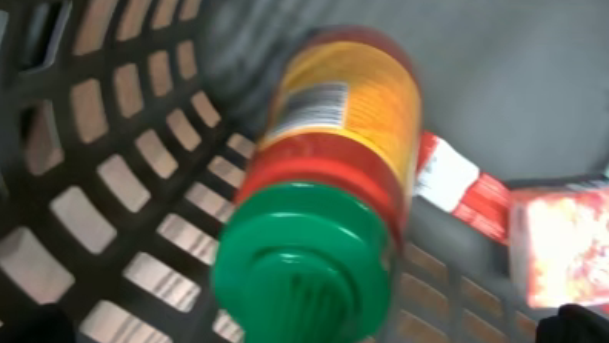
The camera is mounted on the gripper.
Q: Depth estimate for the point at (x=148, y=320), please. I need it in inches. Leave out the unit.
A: 6.1
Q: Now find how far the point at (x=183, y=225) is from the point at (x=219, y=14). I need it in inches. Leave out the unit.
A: 4.0
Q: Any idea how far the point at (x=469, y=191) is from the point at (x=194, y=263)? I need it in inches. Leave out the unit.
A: 5.5
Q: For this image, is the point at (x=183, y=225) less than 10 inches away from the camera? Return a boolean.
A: True
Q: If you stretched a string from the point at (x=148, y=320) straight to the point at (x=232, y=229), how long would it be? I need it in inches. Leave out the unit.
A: 2.6
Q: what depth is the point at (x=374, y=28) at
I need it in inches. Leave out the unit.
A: 8.9
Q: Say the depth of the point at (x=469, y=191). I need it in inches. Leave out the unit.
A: 9.6
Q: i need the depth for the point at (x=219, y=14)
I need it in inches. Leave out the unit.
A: 9.1
